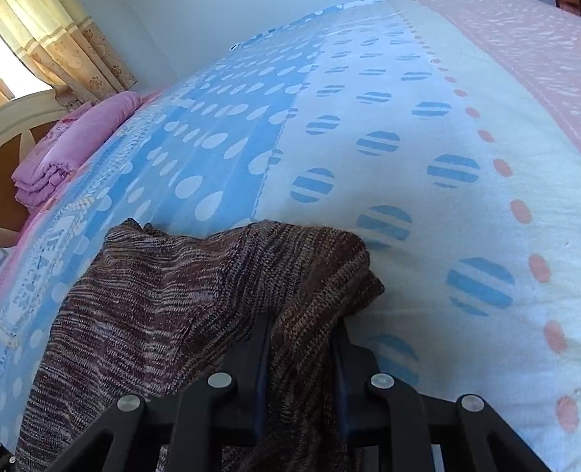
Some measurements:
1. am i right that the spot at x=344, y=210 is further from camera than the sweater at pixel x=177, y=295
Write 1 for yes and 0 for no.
1
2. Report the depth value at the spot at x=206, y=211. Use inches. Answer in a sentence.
In this image, the depth of the spot at x=206, y=211 is roughly 8.9 in.
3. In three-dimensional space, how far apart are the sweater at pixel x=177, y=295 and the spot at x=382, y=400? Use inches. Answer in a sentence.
The spot at x=382, y=400 lies at a distance from the sweater at pixel x=177, y=295 of about 4.2 in.
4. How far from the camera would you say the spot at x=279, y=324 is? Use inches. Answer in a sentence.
The spot at x=279, y=324 has a depth from the camera of 4.0 in.
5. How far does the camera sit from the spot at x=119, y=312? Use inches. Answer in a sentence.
Measured from the camera, the spot at x=119, y=312 is 5.7 in away.
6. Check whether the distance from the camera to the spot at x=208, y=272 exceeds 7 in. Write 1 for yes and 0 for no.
0
